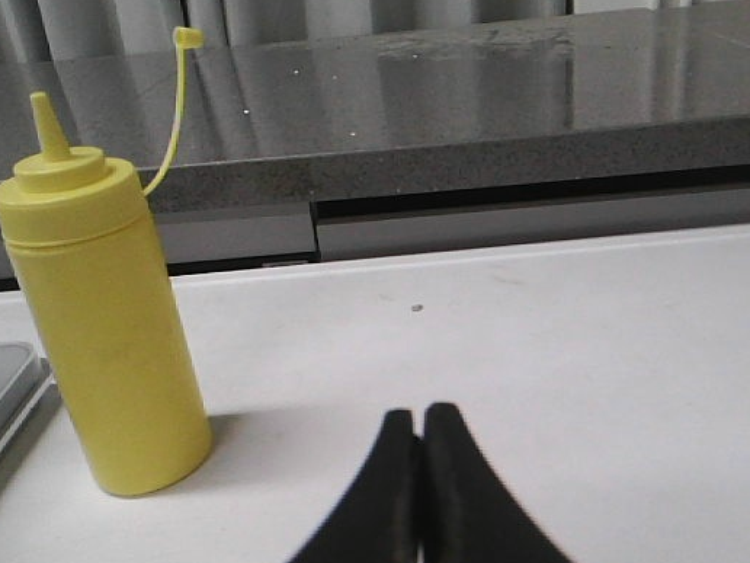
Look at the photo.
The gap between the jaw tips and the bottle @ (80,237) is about 24 cm.
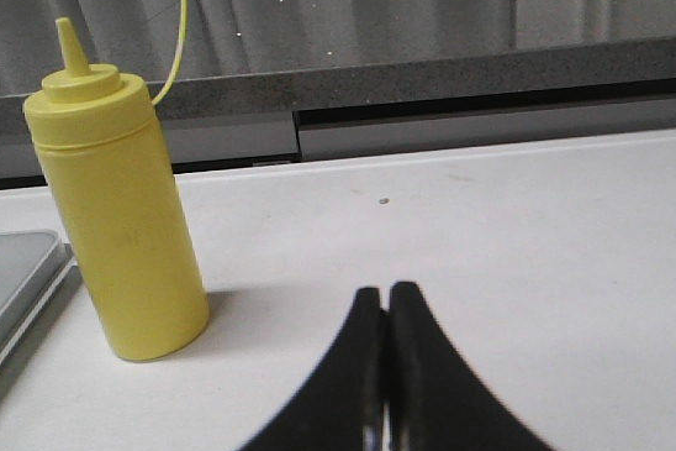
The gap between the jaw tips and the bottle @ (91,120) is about 24 cm.
